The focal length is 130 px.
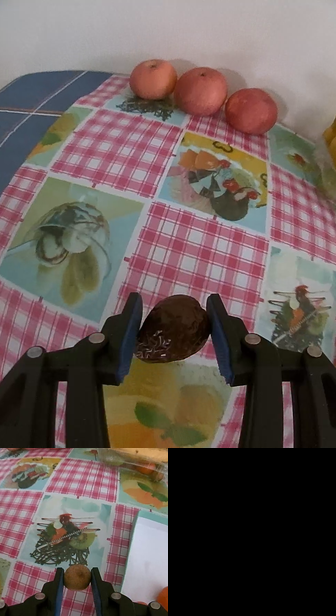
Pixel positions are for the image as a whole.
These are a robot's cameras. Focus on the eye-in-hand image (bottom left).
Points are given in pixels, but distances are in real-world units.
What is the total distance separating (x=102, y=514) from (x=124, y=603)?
14.8 centimetres

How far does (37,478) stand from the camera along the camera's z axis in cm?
23.8

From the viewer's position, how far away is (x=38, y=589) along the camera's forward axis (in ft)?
0.498

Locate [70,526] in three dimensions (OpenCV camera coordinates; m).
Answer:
(-0.020, -0.008, 0.193)

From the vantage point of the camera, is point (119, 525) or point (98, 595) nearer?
point (98, 595)

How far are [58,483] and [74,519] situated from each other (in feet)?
0.280

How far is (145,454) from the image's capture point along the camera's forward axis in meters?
0.197

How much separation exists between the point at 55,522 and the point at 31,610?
148 millimetres

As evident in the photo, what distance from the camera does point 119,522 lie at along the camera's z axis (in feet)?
0.637

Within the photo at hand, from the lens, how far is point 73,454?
28.8 centimetres

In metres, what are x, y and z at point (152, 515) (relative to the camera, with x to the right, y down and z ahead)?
(0.098, -0.024, 0.167)

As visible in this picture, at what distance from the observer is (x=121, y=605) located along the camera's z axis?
0.067 meters

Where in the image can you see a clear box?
[151,466]

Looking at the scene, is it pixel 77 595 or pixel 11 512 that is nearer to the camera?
pixel 77 595

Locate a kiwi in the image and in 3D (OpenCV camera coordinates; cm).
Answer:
(77,577), at (-0.5, 3.9, 10.7)

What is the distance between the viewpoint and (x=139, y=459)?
0.667 ft

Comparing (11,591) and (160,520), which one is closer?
(11,591)

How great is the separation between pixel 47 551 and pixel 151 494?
210 mm

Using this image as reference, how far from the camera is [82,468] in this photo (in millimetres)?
251
